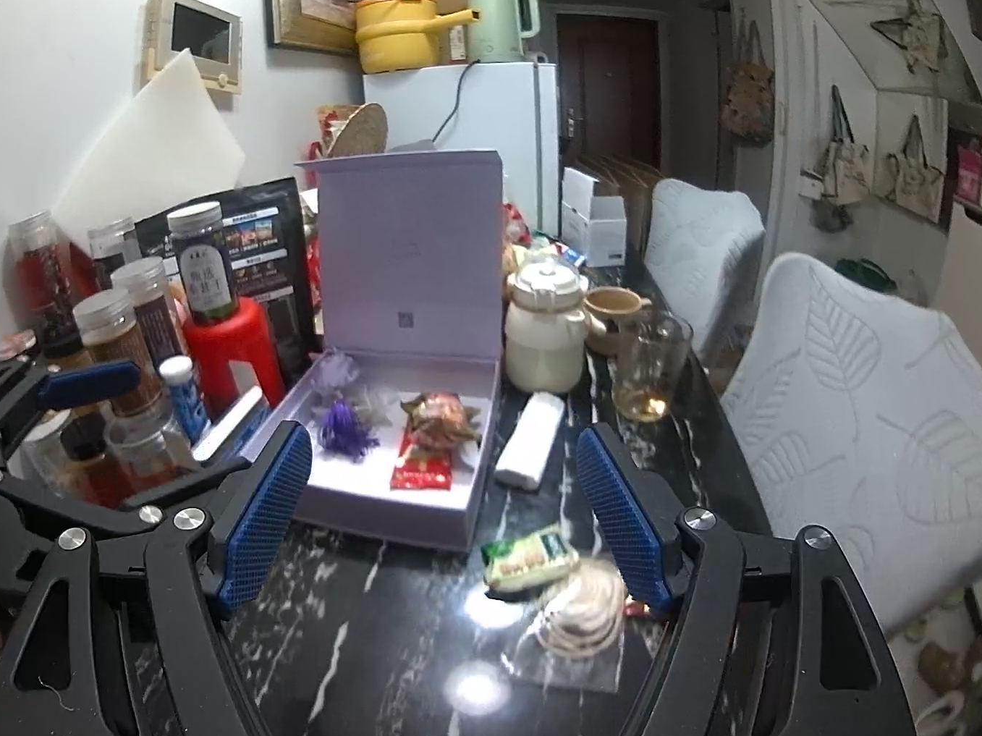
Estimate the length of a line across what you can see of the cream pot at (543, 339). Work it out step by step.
True span ~ 9.1 cm
Opposite edges: (505, 322), (586, 325)
Apparent span = sqrt((586 - 505)**2 + (325 - 322)**2) = 81 px
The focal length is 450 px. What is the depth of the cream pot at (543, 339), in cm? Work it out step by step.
Distance from the camera = focal length * true span / apparent span = 450 * 9.1 / 81 = 50.6 cm
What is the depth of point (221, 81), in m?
0.611
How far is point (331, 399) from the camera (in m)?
0.469
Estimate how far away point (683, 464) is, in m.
0.393
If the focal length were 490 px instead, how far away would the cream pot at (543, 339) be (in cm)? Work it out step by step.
Distance from the camera = focal length * true span / apparent span = 490 * 9.1 / 81 = 55.0 cm
